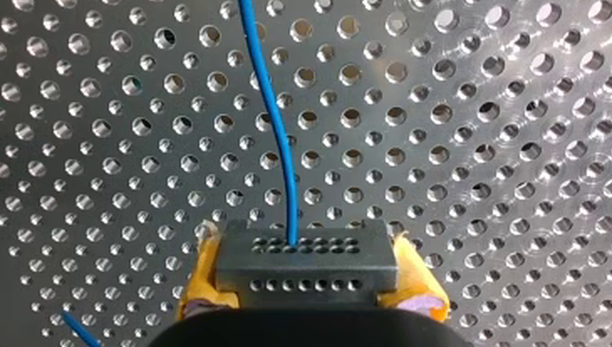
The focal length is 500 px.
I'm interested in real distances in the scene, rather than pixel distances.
* **dist the point at 25,218 to the point at 339,282:** 226 millimeters
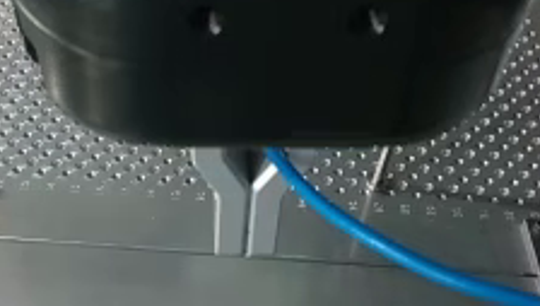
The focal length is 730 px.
* **dist the point at 505,196 to the point at 34,292:** 372 millimeters
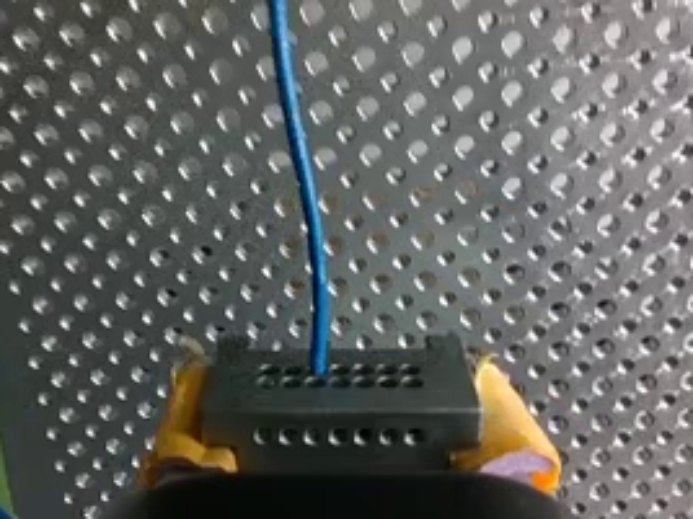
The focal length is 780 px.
* **dist the point at 500,202 to the point at 386,47:** 83 millimeters
